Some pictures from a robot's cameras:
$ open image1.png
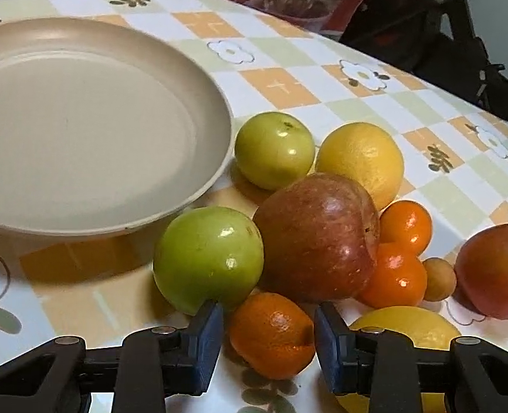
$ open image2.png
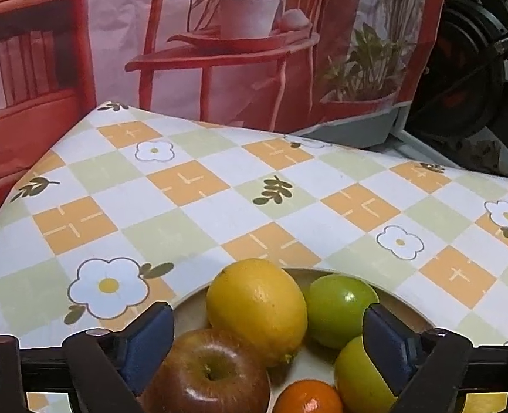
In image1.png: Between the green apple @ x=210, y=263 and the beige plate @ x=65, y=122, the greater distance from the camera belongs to the beige plate.
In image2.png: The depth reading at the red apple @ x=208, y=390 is 17.9 centimetres.
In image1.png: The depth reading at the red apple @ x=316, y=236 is 18.4 centimetres.
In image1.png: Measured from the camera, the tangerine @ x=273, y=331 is 16.6 centimetres away.
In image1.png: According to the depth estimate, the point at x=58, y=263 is 18.7 centimetres from the camera.
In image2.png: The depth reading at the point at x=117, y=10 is 61.4 centimetres.
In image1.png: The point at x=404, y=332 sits 15.9 centimetres from the camera.
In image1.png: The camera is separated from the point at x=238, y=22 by 43.5 centimetres.
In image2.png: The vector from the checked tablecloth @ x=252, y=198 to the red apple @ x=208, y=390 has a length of 22.7 centimetres.
